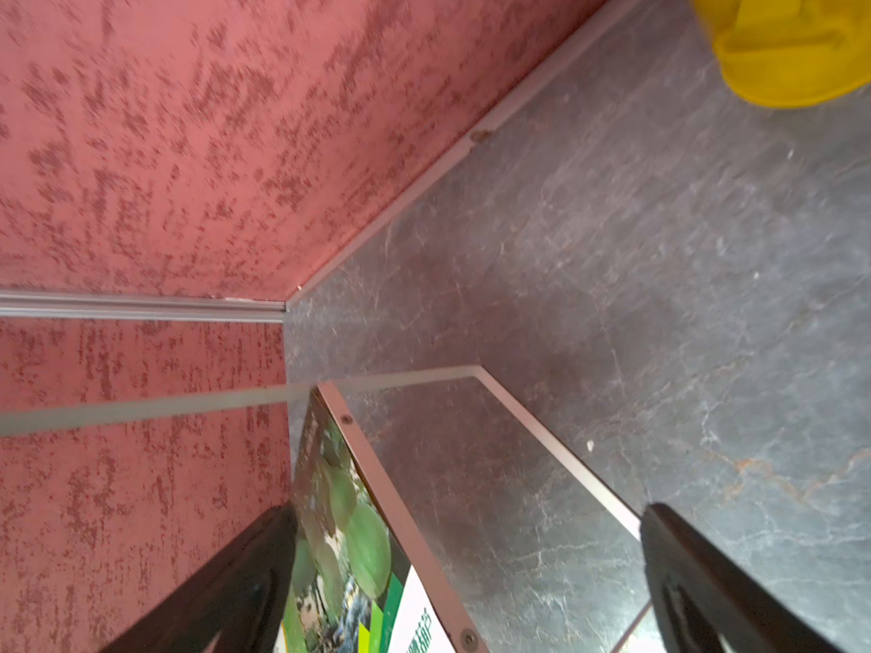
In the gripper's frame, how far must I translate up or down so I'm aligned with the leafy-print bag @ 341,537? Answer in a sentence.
The up/down offset of the leafy-print bag @ 341,537 from the tool axis, in gripper coordinates, is 10.8 cm down.

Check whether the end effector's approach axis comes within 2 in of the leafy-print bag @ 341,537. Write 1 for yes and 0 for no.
0

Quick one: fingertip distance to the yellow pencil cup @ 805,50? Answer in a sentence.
Measured from the fingertips, the yellow pencil cup @ 805,50 is 21.8 cm away.

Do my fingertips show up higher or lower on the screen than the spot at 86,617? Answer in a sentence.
The fingertips are higher in the camera image.

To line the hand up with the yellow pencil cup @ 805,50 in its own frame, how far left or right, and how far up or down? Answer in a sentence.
Aligning the claw with the yellow pencil cup @ 805,50 in the gripper's frame takes 14.1 cm right and 11.3 cm up.

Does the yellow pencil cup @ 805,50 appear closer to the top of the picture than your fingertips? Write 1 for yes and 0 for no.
1.

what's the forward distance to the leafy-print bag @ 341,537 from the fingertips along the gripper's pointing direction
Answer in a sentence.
The axial distance from the jaws to the leafy-print bag @ 341,537 is 7.1 cm.

